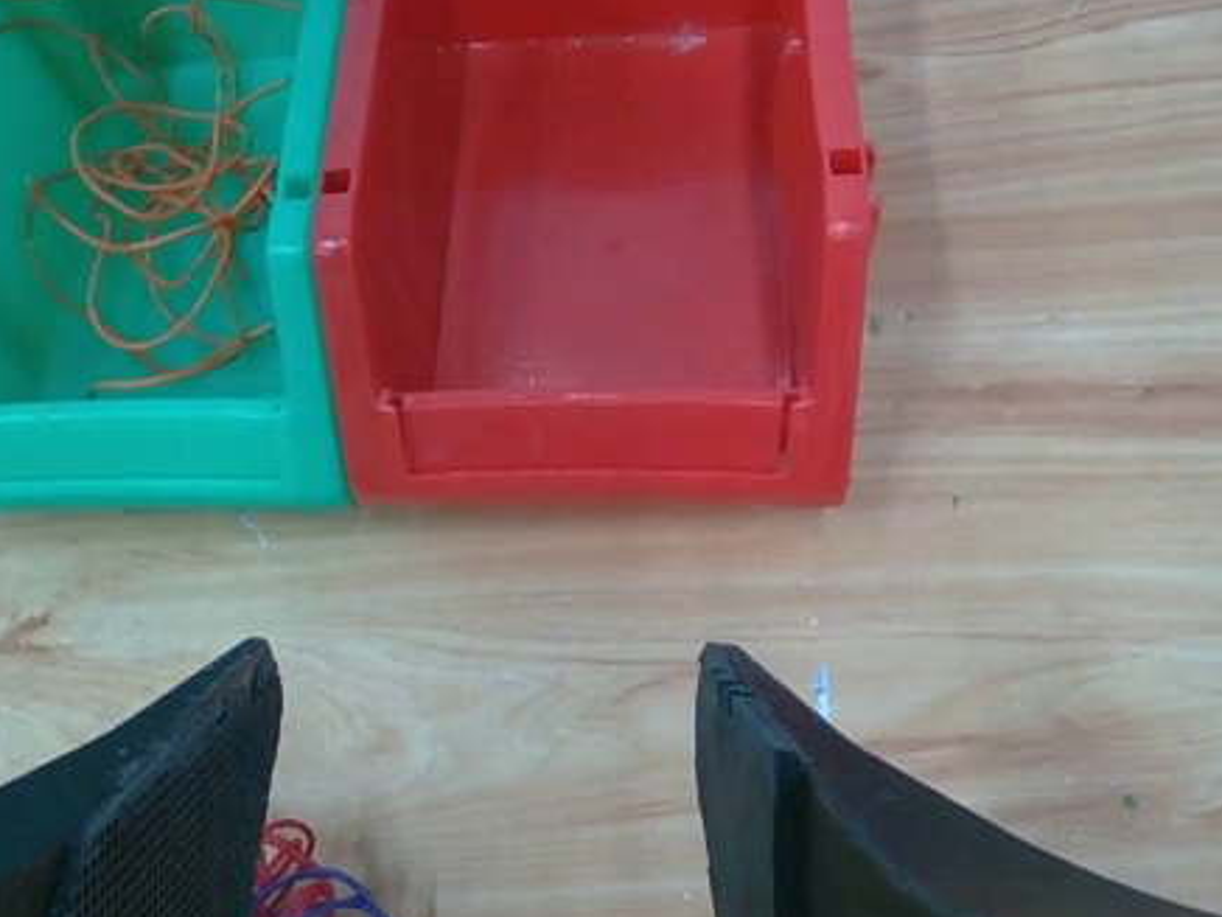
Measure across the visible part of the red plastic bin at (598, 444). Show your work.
Physical size ≈ 12.2 cm
Edges: (323, 179), (873, 179)
Apparent size = 873 - 323 = 550 px
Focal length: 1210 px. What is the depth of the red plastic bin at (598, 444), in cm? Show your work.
Distance from the camera = focal length · physical size / apparent size = 1210 · 12.2 / 550 = 26.8 cm
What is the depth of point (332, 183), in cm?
27.6
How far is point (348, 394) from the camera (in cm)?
28.4
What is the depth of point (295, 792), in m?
0.303
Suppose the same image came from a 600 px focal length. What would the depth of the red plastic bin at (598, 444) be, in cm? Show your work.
Distance from the camera = focal length · physical size / apparent size = 600 · 12.2 / 550 = 13.3 cm
